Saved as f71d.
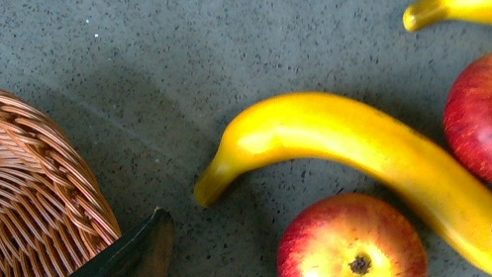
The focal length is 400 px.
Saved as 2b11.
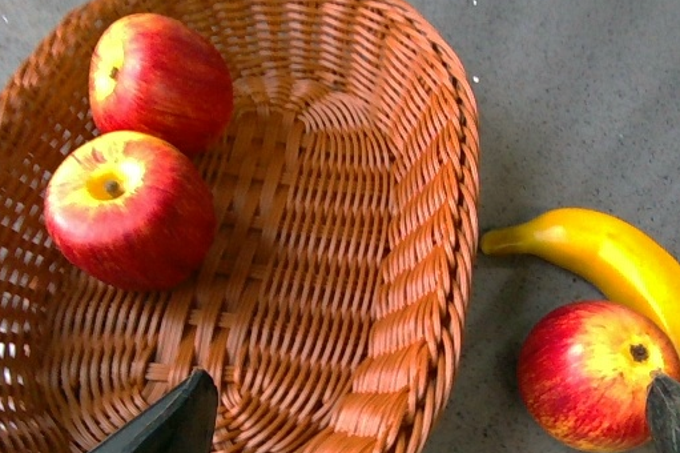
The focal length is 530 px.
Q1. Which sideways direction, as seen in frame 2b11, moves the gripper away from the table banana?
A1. left

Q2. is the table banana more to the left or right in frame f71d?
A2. right

